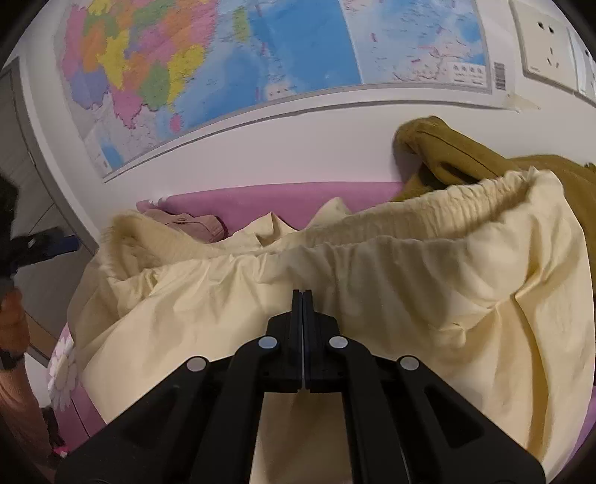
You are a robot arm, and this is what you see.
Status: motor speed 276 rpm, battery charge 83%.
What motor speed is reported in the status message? 276 rpm
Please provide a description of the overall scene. A large piece of cream fabric with a gathered edge is held up in front of a black gripper. Behind it are a purple-pink surface, some olive brown fabric and a white wall bearing a colourful map and electrical sockets. At the left edge, part of a hand and a dark device can be seen.
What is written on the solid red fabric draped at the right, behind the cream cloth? The fabric at the right behind the cream cloth is not red but olive brown, and no writing is visible on it.
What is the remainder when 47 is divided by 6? The remainder is 5.
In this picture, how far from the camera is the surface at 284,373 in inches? 2.5 inches
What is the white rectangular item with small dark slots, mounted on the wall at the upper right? It is an electrical wall socket.
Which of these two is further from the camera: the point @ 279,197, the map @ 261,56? the point @ 279,197
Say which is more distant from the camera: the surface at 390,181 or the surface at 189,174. the surface at 189,174
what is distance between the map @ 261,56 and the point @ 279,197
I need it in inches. 7.1 inches
